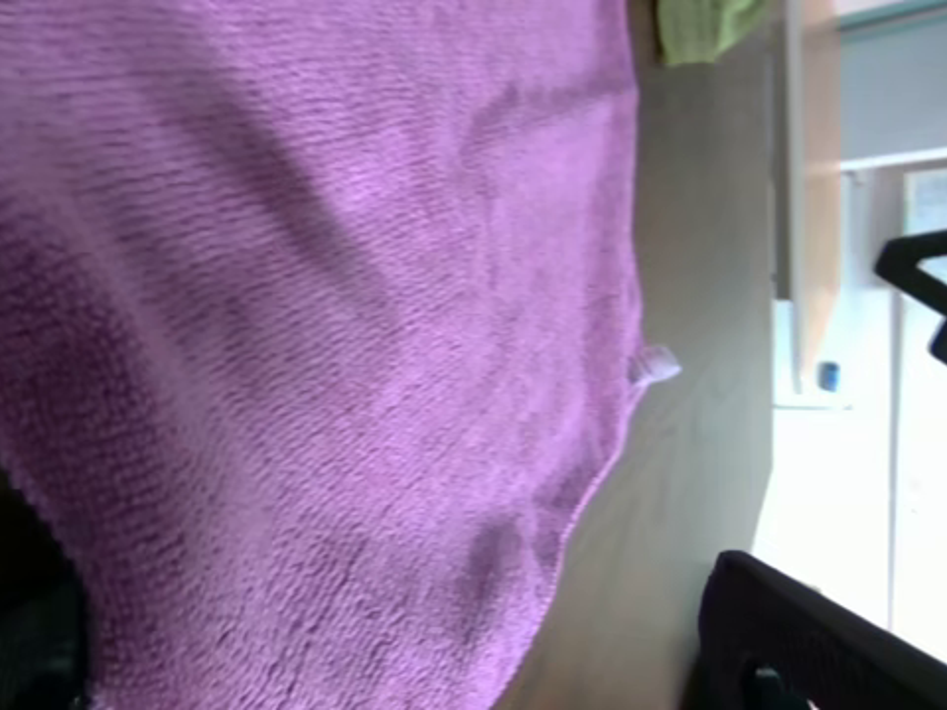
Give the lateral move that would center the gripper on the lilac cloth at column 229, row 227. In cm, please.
Left: 3.0 centimeters.

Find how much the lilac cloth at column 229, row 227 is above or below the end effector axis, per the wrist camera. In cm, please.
Up: 4.3 centimeters.

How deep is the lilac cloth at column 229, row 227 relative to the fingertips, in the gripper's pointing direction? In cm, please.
Approximately 4.1 centimeters.

